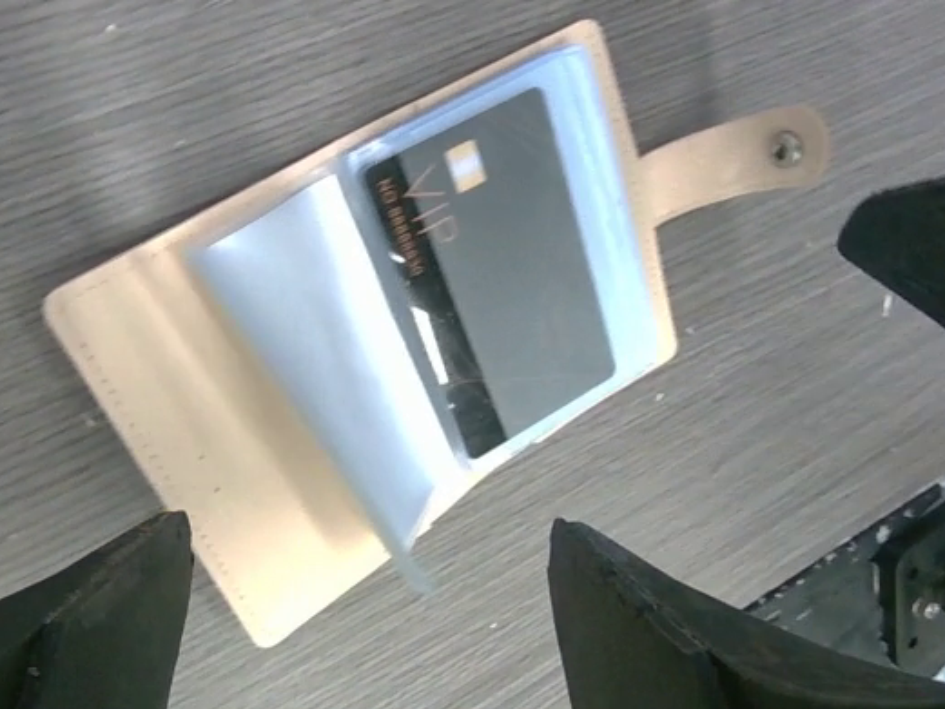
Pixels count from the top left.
What about the card holder at (x=367, y=327), within 1 in of the jaw tips? No
